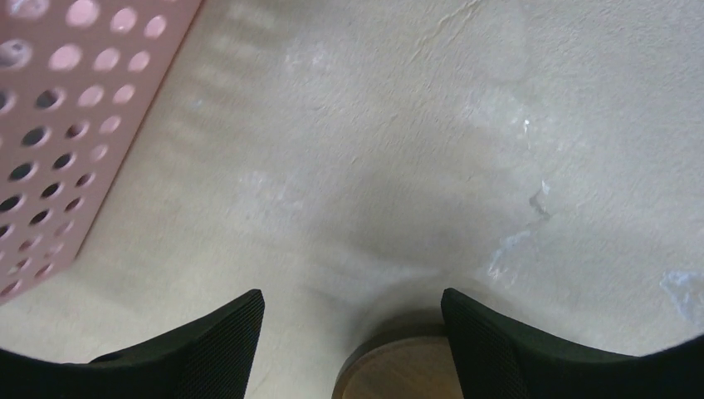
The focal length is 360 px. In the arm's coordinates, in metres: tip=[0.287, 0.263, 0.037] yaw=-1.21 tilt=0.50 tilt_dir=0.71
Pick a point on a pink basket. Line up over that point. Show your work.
Pink basket: at (89, 49)
Where the gripper would land: (363, 264)
Gap right in the picture ≈ -0.075 m
Gap up in the picture ≈ 0.090 m
Picture right, in the arm's axes = (cos(yaw), sin(yaw)) = (cos(-1.21), sin(-1.21)) = (0.353, -0.936)
Picture up, in the arm's axes = (-sin(yaw), cos(yaw)) = (0.936, 0.353)
Move = gap right × picture right + gap up × picture up = -0.075 × (0.353, -0.936) + 0.090 × (0.936, 0.353) = (0.058, 0.102) m
Goal = tip + move = (0.287, 0.263) + (0.058, 0.102) = (0.345, 0.365) m
Distance to move = √(0.058² + 0.102²) = 0.117 m
Lined up to begin with (within 0.02 m)? 0.117 ≥ 0.02, so no
